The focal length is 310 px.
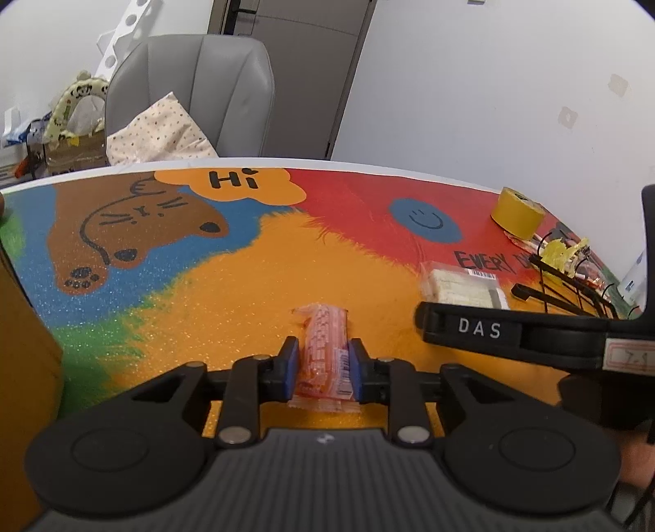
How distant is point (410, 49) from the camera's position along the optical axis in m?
1.09

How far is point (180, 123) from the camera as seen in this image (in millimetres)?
670

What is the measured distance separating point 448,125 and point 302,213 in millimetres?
987

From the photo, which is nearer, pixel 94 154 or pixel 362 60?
pixel 94 154

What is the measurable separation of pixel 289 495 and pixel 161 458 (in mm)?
27

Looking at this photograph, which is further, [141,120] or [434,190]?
[141,120]

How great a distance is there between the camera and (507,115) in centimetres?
73.8

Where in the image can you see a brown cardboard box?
(21,348)

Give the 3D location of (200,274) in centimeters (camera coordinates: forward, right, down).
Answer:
(20.0, -8.6, 0.0)

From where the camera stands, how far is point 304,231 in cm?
26.5

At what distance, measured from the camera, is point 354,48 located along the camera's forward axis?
57.02 inches

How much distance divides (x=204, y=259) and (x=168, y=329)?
0.216 feet

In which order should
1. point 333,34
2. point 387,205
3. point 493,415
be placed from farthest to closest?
point 333,34
point 387,205
point 493,415

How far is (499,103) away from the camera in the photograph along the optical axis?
0.75 m

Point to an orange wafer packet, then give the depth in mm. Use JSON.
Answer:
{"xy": [326, 348], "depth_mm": 150}

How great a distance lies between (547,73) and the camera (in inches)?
21.93

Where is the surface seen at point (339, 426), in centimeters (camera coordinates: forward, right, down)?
(13.9, 0.8, 7.7)

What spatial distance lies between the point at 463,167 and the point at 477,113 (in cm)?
20.9

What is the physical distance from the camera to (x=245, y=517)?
1.46 inches
